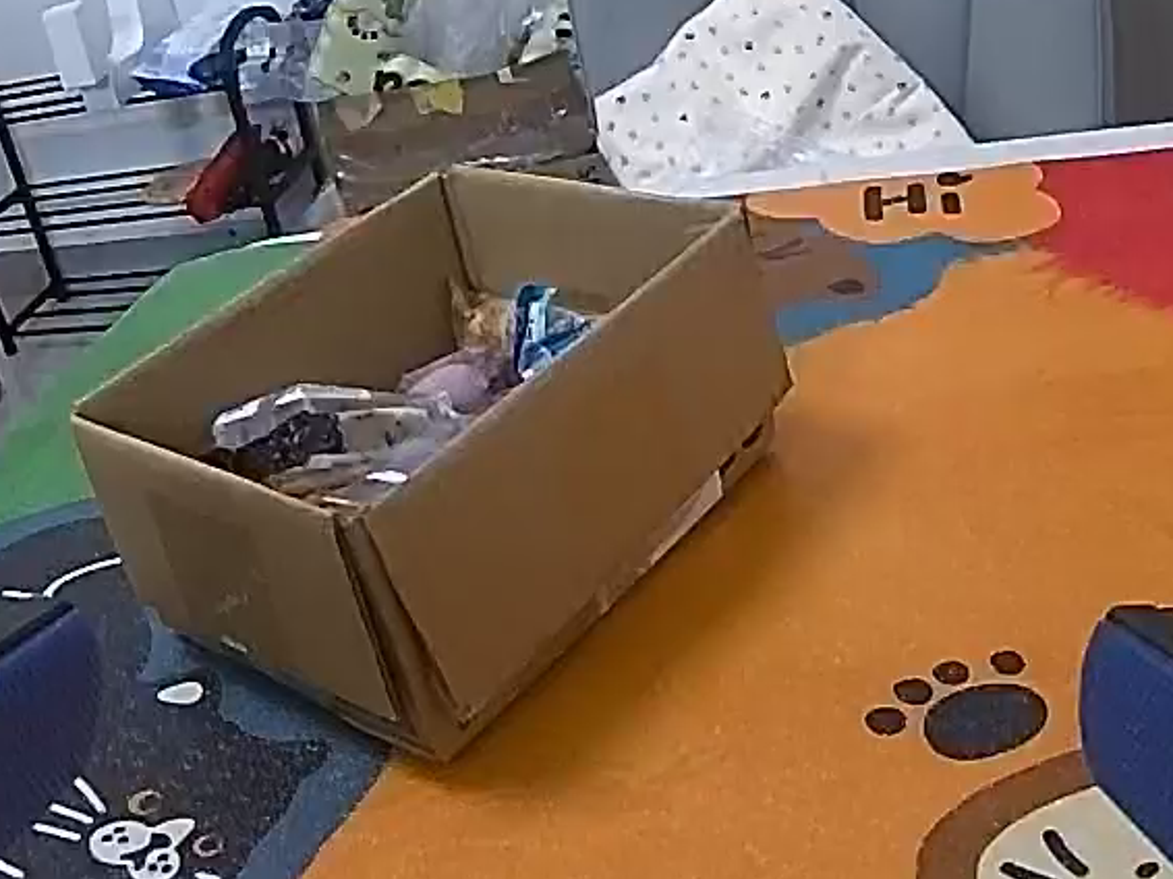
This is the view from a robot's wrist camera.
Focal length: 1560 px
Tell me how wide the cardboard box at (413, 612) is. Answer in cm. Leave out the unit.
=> 24.0
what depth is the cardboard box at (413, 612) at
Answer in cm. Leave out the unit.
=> 44.0
